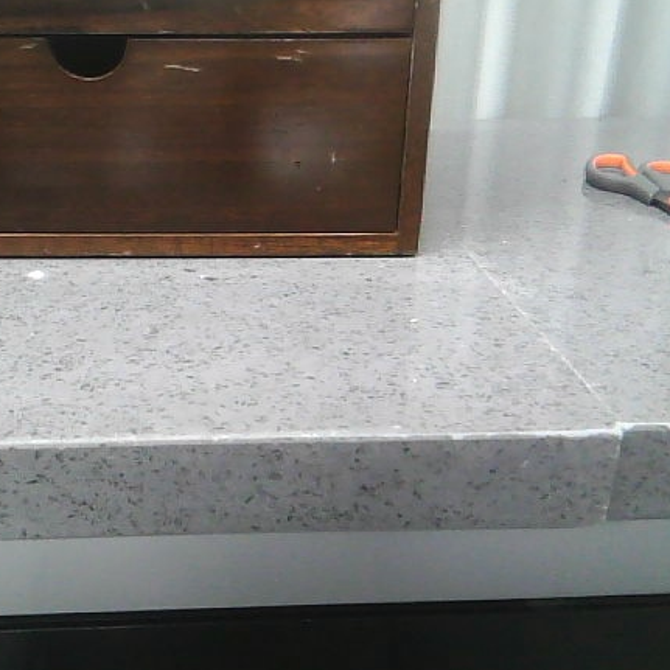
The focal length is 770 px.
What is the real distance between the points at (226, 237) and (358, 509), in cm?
19.5
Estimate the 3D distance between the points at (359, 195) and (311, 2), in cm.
9.8
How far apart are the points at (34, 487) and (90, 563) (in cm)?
5.2
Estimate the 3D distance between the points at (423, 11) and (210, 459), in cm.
25.0
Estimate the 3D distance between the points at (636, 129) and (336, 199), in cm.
70.4
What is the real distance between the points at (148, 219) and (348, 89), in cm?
12.5
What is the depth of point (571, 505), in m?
0.270
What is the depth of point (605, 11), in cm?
83.2
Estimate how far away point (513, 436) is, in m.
0.261
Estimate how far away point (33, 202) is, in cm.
40.8
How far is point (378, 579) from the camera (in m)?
0.306
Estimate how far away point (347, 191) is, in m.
0.406
